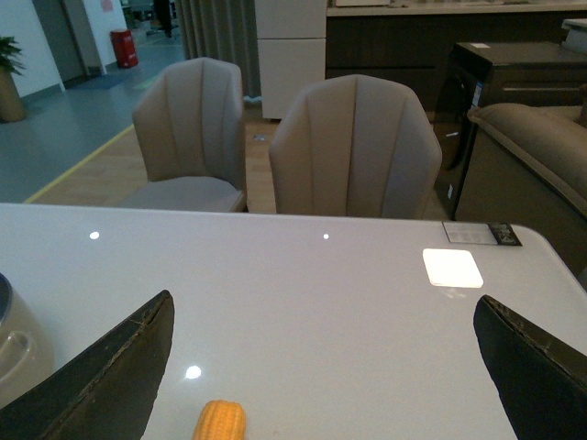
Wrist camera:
Is it the case that the pot at column 14, row 357 is closer to the camera than the spot at pixel column 347, row 317?
Answer: Yes
What depth does the camera see the corn at column 220, row 422 at? No need to be exact. Spell it out.
Answer: Thirty-seven centimetres
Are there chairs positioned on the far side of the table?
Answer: Yes, there are chairs on the far side of the table.
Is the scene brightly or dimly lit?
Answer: Brightly
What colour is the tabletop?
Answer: The tabletop is white.
